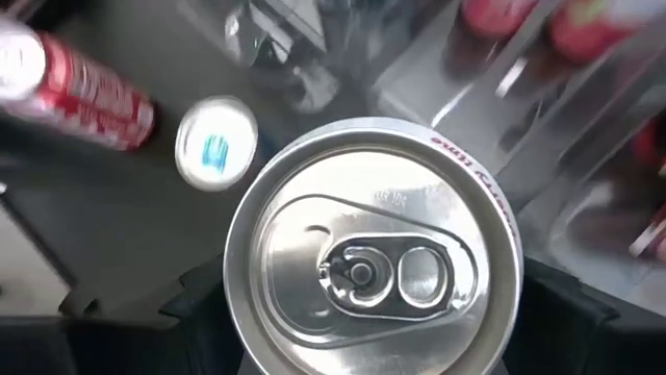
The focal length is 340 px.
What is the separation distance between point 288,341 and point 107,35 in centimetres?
45.2

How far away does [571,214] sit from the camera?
0.996 ft

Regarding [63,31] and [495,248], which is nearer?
[495,248]

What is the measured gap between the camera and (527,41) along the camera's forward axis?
327 mm

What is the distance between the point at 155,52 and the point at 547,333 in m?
0.43

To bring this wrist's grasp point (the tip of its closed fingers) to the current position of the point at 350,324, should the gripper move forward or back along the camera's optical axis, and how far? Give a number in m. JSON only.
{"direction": "back", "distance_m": 0.042}

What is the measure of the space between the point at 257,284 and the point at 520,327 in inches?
2.41

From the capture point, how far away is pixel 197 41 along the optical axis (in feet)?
1.21

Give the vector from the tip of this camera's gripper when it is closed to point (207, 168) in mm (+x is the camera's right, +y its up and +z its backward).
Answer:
(-88, 32, -99)

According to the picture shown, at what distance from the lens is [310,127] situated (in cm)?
34.2

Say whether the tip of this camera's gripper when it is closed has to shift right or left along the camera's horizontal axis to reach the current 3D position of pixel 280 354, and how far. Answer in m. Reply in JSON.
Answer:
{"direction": "left", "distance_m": 0.021}

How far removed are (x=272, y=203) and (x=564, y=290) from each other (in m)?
0.06

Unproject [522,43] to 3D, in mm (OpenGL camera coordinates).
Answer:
(185, 143, -327)

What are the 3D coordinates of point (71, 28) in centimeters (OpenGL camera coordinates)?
(-30.6, 18.8, -39.1)

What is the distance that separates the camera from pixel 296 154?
0.232 feet

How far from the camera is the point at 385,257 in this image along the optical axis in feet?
0.22

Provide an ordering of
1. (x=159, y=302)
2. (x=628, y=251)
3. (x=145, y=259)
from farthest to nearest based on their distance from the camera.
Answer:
(x=145, y=259) → (x=628, y=251) → (x=159, y=302)

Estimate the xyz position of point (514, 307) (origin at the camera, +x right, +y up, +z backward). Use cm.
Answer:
(3.4, -2.2, -6.3)

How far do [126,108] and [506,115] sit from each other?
358 mm

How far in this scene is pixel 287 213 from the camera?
7.1 cm

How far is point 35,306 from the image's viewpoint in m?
0.35

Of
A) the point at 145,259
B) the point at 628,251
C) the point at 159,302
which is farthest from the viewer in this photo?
the point at 145,259

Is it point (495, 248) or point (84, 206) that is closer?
point (495, 248)

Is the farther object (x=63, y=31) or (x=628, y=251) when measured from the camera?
(x=63, y=31)

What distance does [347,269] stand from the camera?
0.221 ft

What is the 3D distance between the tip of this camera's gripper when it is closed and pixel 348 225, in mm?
43

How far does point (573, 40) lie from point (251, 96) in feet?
1.00
